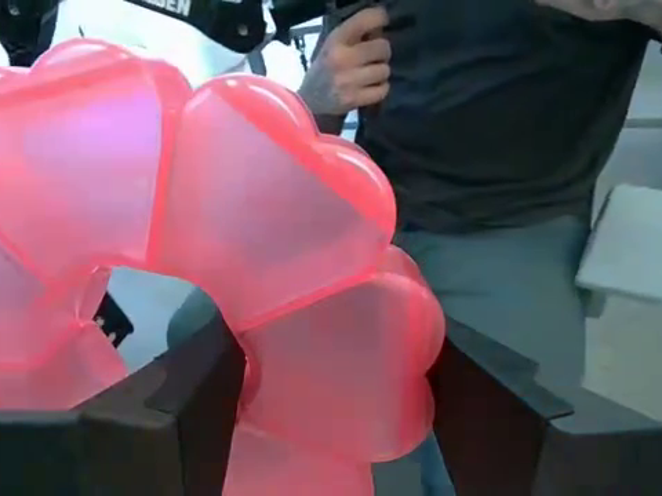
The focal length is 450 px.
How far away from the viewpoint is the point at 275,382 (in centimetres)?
8.9

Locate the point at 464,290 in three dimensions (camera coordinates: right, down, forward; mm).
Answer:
(181, 58, 632)

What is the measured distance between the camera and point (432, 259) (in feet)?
2.211

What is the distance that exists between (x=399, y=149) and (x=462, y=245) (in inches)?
6.76

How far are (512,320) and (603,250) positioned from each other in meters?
0.206

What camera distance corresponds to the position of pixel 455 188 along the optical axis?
67.5 cm

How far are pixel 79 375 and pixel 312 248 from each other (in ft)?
0.214

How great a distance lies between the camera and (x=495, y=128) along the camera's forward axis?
2.050ft

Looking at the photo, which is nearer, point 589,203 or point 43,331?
point 43,331

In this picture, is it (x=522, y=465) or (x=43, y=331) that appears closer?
(x=522, y=465)

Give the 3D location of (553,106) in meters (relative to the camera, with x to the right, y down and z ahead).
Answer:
(0.293, -0.187, 0.618)

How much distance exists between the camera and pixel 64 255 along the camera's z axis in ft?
0.284

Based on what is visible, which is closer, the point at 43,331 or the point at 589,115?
the point at 43,331

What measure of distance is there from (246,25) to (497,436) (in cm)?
62.5

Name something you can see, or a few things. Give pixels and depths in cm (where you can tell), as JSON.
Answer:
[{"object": "person", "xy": [495, 124], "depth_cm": 62.3}, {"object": "pink heart-shaped ring", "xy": [178, 248]}]

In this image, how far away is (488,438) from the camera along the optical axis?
0.242ft

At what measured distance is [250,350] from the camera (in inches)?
3.49

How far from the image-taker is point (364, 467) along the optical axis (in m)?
0.095
